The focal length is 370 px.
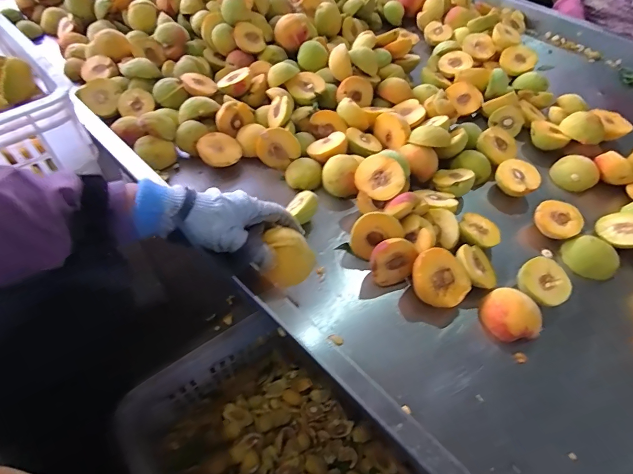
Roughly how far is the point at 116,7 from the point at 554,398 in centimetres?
107.1

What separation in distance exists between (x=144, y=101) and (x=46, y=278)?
428 millimetres

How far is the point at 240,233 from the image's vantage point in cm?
38.4

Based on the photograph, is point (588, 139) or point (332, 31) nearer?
point (588, 139)

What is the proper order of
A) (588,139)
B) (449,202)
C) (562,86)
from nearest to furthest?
(449,202) < (588,139) < (562,86)

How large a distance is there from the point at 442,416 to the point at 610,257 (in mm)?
338

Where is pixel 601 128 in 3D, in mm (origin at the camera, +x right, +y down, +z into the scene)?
(488, -187, 659)

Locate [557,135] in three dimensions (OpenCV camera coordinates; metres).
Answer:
(0.421, -0.177, 0.669)

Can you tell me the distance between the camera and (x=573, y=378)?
0.447 meters

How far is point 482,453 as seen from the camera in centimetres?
37.9

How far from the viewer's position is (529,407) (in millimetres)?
417

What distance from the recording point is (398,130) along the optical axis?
625mm

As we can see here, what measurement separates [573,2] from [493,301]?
110.4 cm

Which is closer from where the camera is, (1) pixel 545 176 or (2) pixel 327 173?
(2) pixel 327 173

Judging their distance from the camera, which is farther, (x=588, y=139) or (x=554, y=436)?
(x=588, y=139)

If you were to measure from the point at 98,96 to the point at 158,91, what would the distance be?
0.353ft

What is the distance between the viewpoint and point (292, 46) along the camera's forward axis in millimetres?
752

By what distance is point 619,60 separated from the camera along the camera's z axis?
88.8 cm

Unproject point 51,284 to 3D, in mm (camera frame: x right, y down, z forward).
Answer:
(-257, 46, 346)

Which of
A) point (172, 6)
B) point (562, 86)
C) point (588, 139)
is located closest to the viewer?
point (588, 139)

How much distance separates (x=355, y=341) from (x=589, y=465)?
0.262 meters

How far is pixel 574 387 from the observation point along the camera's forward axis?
44.1cm

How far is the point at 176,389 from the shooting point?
0.557m
